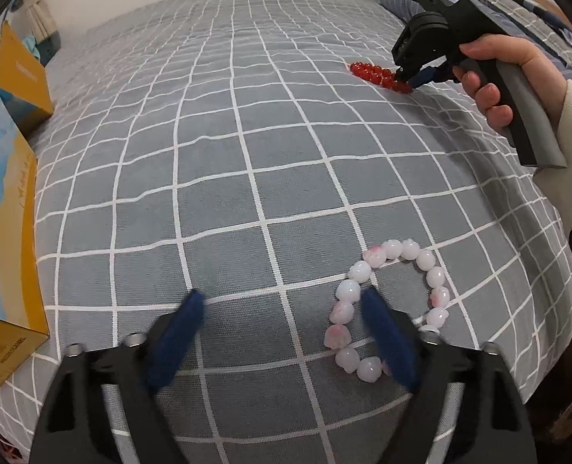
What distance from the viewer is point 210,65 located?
0.24 metres

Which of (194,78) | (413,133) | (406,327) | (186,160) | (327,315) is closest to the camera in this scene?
(406,327)

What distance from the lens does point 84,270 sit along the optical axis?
0.361ft

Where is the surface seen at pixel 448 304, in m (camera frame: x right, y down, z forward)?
(0.096, 0.043, 0.112)

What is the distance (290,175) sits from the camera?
0.479ft

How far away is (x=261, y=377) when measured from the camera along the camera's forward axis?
95mm

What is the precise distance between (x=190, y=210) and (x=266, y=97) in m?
0.12

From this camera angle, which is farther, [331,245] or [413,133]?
[413,133]

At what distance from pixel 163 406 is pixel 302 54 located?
1.291 ft

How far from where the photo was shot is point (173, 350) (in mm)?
73

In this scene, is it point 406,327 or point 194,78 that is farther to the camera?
point 194,78

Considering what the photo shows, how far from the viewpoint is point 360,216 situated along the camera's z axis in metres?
0.14

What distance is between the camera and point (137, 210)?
13.2 cm

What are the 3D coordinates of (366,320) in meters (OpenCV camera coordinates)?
(0.039, 0.042, 0.104)

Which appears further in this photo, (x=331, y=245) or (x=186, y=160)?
(x=186, y=160)

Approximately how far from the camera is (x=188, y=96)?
19.3 cm

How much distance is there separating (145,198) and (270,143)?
93mm

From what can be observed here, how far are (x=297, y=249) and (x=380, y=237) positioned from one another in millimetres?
50

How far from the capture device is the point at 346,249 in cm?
12.7

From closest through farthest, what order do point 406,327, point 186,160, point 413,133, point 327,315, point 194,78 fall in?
1. point 406,327
2. point 327,315
3. point 186,160
4. point 413,133
5. point 194,78

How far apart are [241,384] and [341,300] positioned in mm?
64

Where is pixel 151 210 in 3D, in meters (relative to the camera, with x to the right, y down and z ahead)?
(-0.085, -0.013, 0.133)

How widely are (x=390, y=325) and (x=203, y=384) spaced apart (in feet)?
0.29
